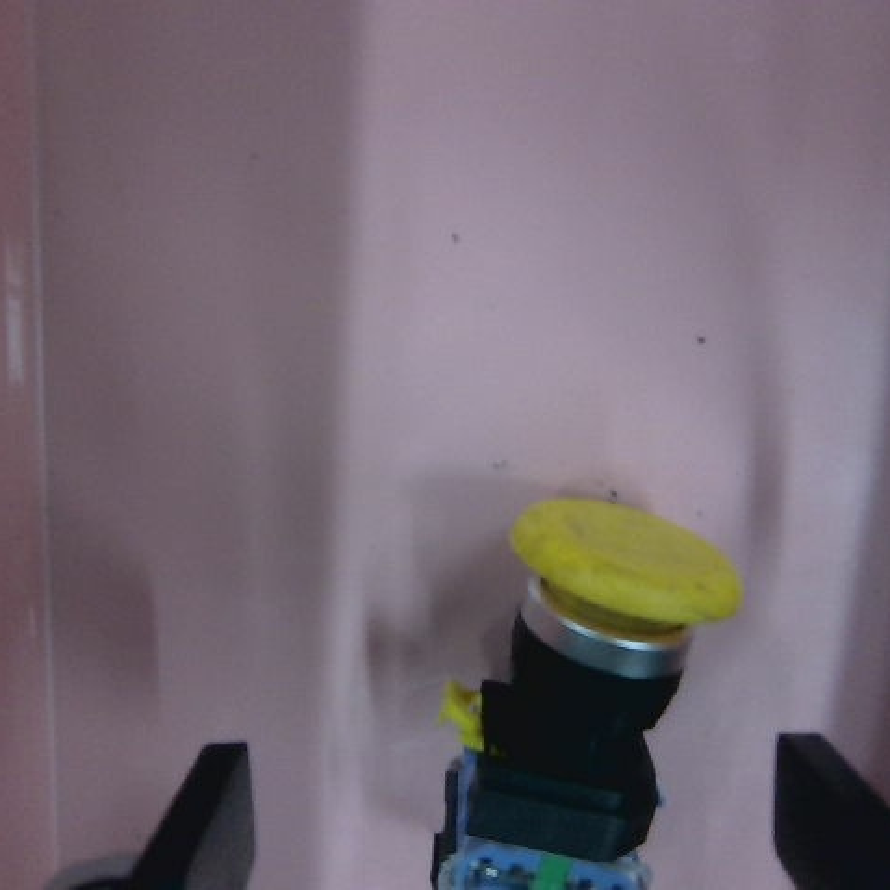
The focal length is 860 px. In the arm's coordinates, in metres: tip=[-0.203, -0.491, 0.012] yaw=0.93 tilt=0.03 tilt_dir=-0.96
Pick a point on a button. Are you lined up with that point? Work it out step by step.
Button: pixel (599, 666)
Spot straight below the gripper: (507, 757)
Error right in the picture ≈ 0.013 m
Error up in the picture ≈ 0.026 m
Picture right, in the arm's axes = (cos(yaw), sin(yaw)) = (cos(0.93), sin(0.93)) = (0.598, 0.802)
Picture up, in the arm's axes = (-sin(yaw), cos(yaw)) = (-0.802, 0.598)
Move = error right × picture right + error up × picture up = 0.013 × (0.598, 0.802) + 0.026 × (-0.802, 0.598) = (-0.013, 0.026) m
Target = tip + move = (-0.203, -0.491) + (-0.013, 0.026) = (-0.216, -0.465) m
Distance to move = √((-0.013)² + 0.026²) = 0.029 m
Lined up (within 0.02 m)? 0.029 ≥ 0.02, so no
